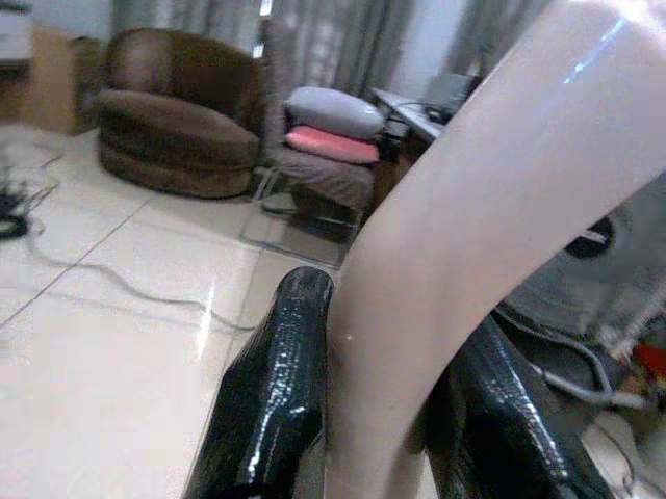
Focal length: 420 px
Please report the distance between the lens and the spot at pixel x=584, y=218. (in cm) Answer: About 5.8 cm from the camera.
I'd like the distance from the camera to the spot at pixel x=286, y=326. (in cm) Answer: 6.6 cm.
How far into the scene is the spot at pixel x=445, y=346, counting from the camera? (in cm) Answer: 6.2 cm or so.
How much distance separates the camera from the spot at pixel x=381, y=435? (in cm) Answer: Depth: 6.8 cm.
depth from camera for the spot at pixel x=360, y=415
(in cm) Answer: The spot at pixel x=360, y=415 sits about 6.7 cm away.
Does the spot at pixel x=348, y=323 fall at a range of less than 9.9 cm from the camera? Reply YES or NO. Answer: YES
